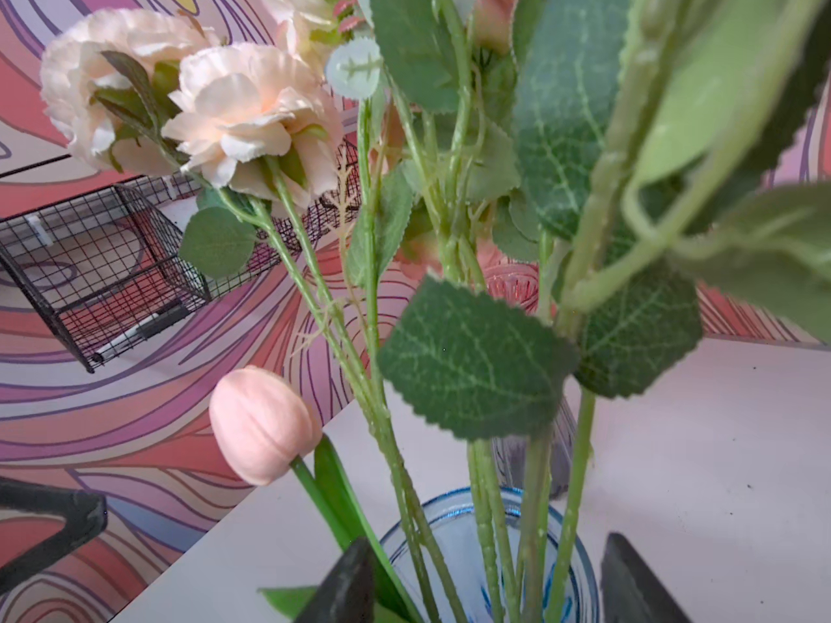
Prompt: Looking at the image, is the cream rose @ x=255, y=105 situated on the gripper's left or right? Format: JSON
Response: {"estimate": "left"}

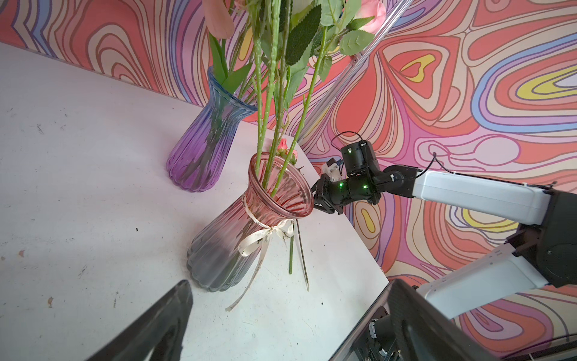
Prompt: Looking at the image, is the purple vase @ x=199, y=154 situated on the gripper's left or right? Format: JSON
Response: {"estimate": "left"}

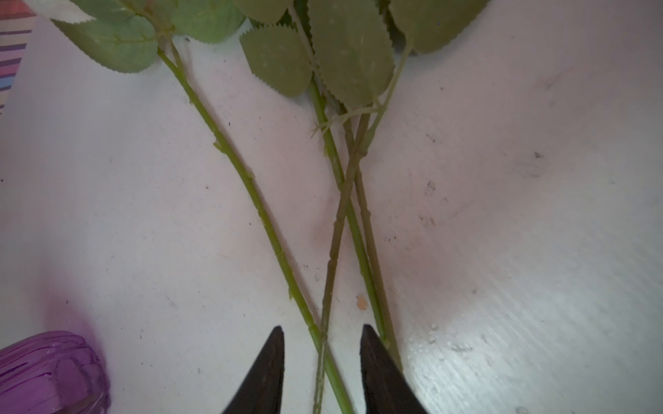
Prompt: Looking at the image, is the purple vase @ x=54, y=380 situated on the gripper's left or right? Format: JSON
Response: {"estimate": "left"}

